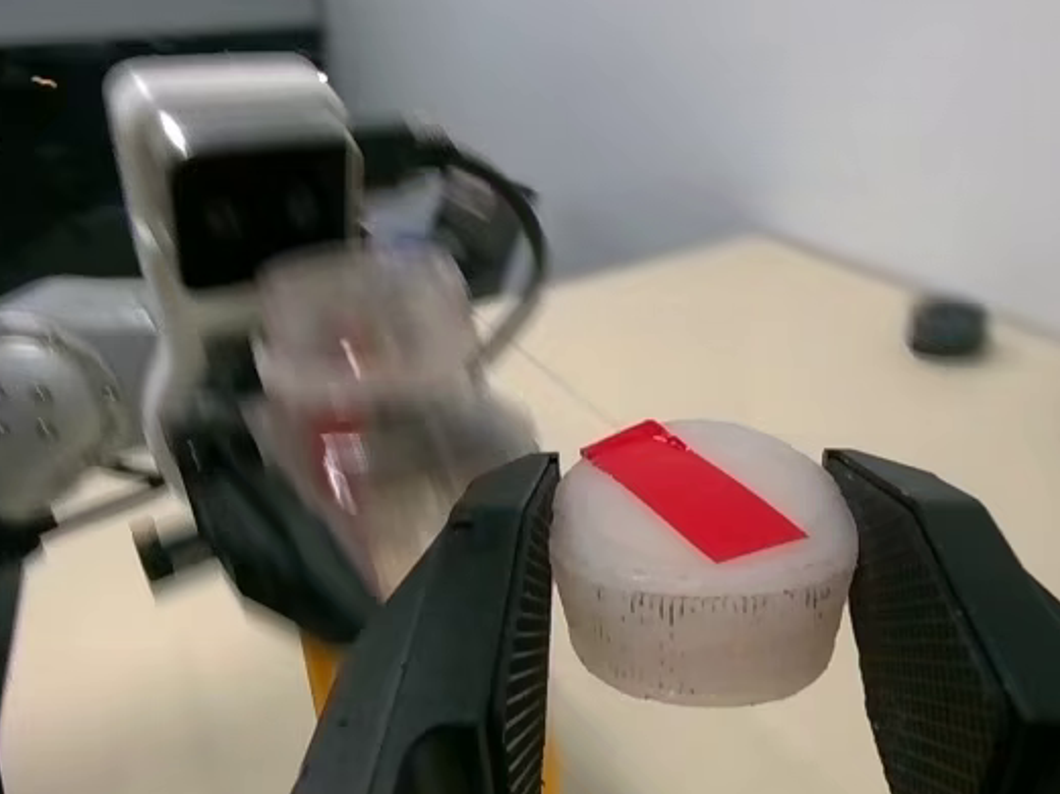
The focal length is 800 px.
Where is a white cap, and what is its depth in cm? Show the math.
Position in the image: (700, 585)
Opposite edges: (553, 559), (852, 568)
Size in pixels = √((852 - 553)² + (568 - 559)²) = 299 px
Real size ≈ 3.2 cm
Depth = focal length × real size / size in pixels = 800 × 3.2 / 299 = 8.6 cm
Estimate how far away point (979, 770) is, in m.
0.062
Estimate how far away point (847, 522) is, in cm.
9.0
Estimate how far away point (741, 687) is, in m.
0.084
